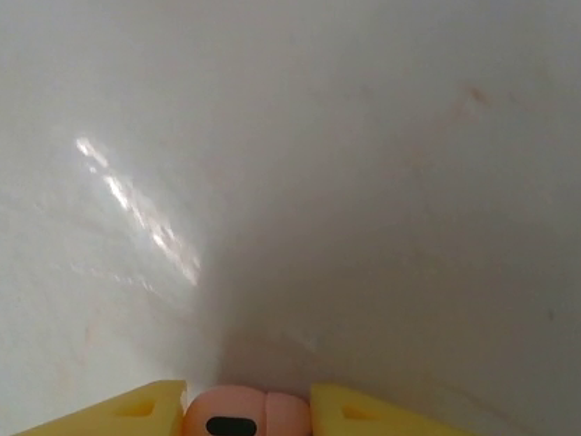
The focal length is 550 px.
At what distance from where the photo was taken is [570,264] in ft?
0.262

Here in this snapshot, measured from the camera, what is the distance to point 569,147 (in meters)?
0.076

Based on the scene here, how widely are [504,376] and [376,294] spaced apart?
2.3 centimetres

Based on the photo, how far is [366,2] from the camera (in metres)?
0.076

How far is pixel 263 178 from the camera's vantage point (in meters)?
0.086

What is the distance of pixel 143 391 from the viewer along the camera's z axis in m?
0.082

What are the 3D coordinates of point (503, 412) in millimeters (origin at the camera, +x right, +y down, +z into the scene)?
(33, 30, 87)

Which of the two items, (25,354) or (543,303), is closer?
(543,303)

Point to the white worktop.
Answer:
[217, 87]

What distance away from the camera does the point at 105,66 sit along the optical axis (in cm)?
8.7

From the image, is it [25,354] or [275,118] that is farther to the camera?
[25,354]

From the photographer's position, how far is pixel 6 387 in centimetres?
10.9

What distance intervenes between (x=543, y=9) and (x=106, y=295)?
8.2 centimetres

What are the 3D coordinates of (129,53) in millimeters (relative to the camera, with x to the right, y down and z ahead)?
(-26, -26, 85)

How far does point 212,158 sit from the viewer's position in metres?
0.087

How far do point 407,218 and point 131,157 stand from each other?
4.5 centimetres

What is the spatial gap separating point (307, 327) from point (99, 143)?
4.6 cm
